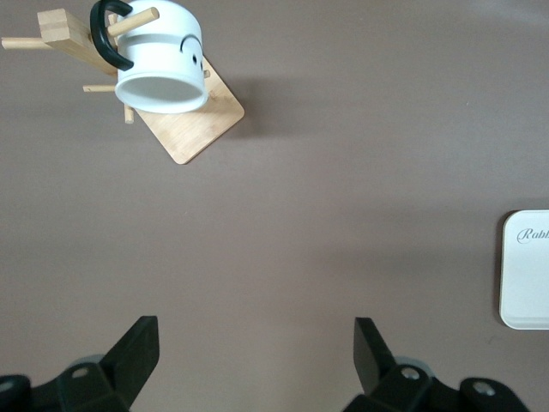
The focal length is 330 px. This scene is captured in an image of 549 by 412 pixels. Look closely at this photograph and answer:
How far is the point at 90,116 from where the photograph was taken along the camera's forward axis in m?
0.631

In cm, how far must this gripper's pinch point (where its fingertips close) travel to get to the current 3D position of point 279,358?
54.0

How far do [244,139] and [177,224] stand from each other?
0.207m

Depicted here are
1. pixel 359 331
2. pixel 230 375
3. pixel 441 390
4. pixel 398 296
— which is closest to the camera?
pixel 441 390

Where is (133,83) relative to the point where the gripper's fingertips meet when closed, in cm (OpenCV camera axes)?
(-13.1, -18.6, 16.0)

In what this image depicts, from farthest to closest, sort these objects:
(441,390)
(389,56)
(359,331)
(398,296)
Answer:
(398,296) > (389,56) > (359,331) > (441,390)

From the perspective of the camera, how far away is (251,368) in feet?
2.161

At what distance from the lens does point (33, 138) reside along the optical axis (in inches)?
25.35

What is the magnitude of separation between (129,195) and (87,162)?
10.5 centimetres

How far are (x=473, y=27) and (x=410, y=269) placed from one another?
43.7cm

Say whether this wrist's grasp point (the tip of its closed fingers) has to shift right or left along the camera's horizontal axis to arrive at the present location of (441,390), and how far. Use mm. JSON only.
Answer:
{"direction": "right", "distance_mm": 62}

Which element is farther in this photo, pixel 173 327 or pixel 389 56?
pixel 173 327

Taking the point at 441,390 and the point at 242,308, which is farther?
the point at 242,308

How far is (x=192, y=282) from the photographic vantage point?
65.0 cm

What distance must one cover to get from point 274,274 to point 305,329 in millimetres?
124

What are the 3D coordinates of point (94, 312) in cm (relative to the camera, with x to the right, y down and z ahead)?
(-37.1, 20.8, 67.1)

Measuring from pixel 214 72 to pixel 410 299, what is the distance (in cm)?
55.2

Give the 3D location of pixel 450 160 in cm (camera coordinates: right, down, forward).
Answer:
(31.0, -8.7, 59.1)

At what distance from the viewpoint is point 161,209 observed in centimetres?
63.9

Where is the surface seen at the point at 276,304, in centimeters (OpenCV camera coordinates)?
(-0.1, 18.2, 64.1)

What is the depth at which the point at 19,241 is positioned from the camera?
2.189 ft

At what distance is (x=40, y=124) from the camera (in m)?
0.640

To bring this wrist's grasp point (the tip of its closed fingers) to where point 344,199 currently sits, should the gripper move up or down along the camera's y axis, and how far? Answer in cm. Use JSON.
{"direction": "up", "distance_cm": 8.1}

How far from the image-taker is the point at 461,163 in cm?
59.0

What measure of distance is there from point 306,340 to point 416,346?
20.9cm

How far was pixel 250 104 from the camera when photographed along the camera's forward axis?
1.987 feet
